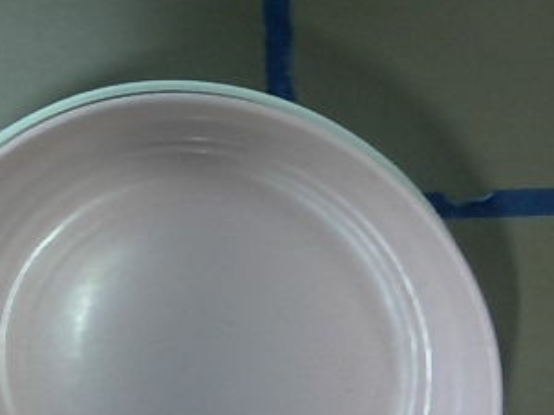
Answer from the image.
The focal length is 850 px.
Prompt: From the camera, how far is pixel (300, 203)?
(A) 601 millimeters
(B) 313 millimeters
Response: B

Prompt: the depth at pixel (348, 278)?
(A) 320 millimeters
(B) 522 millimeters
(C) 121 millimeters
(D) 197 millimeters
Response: A

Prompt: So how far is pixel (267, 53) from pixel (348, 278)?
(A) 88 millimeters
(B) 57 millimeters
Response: A

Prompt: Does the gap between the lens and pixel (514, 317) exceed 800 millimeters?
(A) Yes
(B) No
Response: B

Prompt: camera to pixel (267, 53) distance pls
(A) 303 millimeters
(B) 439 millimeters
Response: A

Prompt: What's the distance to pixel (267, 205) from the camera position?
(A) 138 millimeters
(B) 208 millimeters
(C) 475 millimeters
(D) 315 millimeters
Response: D

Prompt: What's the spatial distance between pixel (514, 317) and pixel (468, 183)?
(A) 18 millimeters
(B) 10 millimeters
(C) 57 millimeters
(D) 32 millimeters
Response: C

